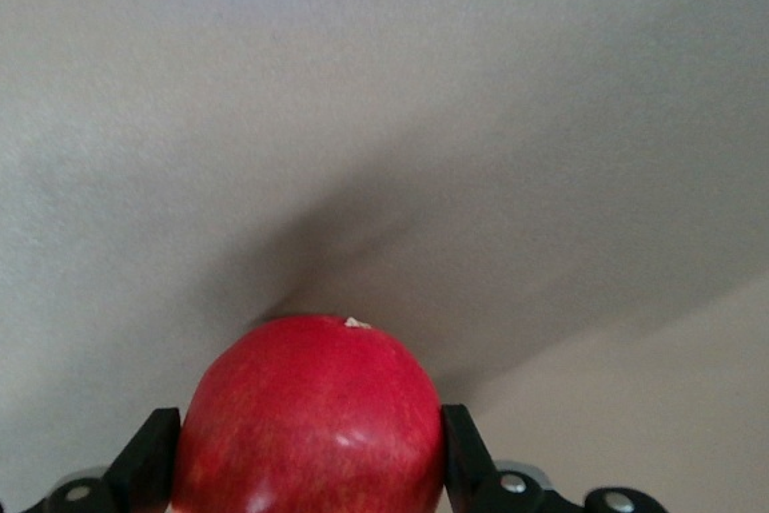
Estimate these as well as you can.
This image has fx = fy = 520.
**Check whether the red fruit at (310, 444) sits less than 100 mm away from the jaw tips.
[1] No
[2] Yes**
[2]

